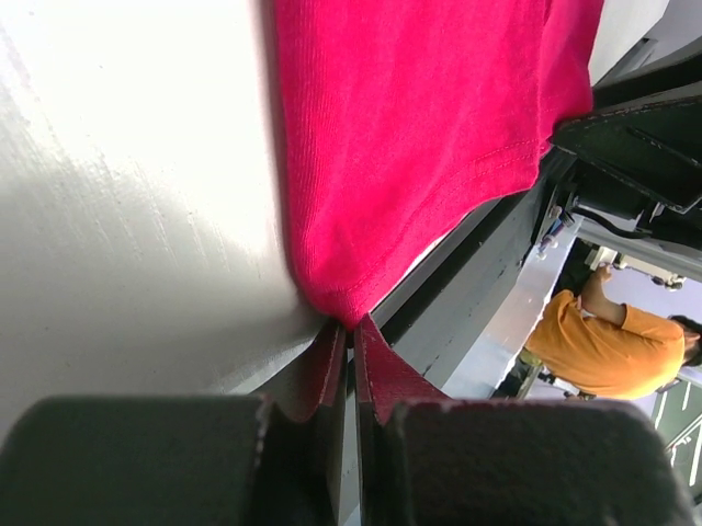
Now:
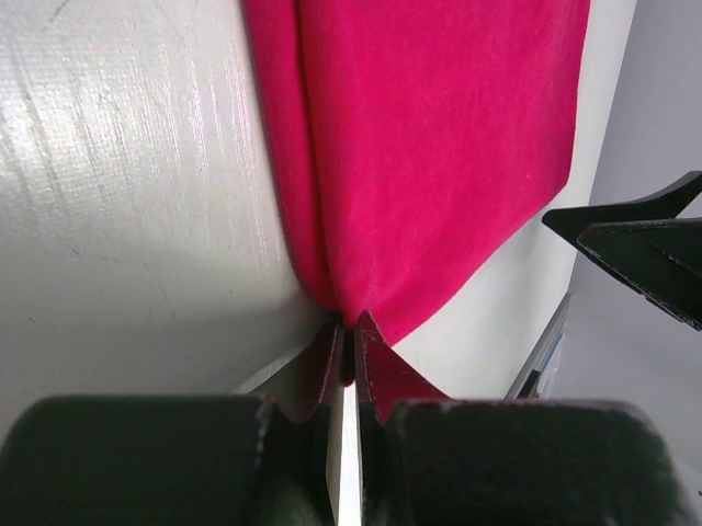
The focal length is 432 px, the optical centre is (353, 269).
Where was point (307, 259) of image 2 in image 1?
moved
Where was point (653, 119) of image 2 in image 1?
out of view
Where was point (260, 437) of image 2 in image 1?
on the gripper
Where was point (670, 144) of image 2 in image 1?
out of view
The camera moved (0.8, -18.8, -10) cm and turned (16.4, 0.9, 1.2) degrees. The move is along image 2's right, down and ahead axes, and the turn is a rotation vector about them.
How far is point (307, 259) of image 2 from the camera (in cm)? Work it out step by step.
In image 1: it moved, so can't triangulate
Estimated depth ≈ 11.7 cm
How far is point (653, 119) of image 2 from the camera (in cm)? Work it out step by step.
In image 1: out of view, so can't triangulate
Estimated depth ≈ 58.5 cm
